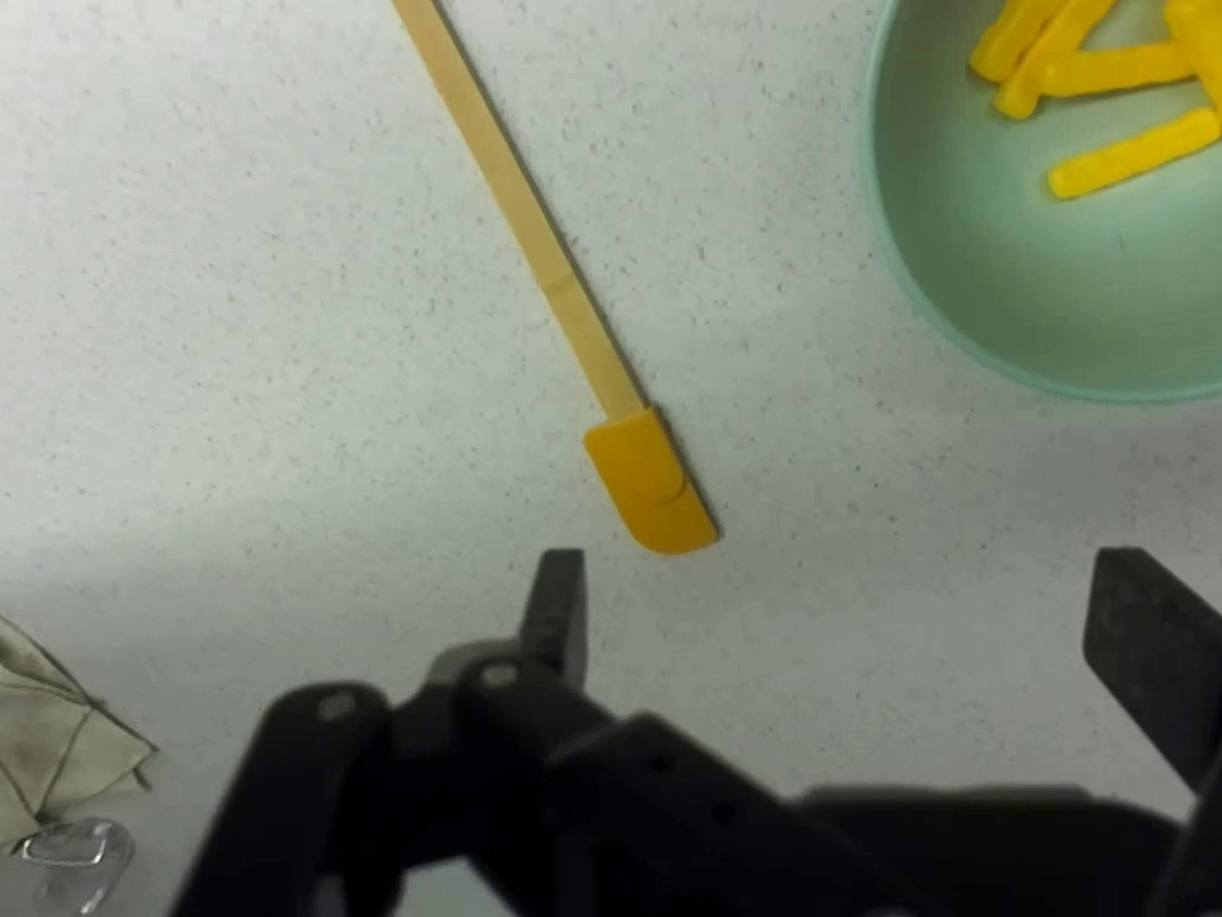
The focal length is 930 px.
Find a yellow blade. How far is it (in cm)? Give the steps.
Location: (634, 460)
Edges: (616, 504), (683, 470)
Size in pixels = sqrt((683 - 616)^2 + (504 - 470)^2) = 75 px
Physical size ≈ 3.4 cm
Distance = focal length * physical size / size in pixels = 930 * 3.4 / 75 = 42.2 cm
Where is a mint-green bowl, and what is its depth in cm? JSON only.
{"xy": [1155, 291], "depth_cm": 31.4}
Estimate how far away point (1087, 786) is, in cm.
45.3
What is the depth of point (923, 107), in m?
0.29
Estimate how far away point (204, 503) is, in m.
0.44
